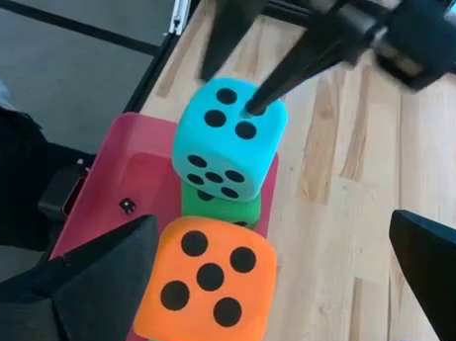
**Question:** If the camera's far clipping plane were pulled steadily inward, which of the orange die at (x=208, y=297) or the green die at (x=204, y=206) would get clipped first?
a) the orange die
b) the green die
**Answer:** b) the green die

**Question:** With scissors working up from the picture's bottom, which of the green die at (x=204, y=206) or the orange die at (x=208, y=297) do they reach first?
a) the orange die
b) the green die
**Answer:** a) the orange die

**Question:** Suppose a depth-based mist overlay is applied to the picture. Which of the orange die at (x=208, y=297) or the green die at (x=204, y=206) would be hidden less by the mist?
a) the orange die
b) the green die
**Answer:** a) the orange die

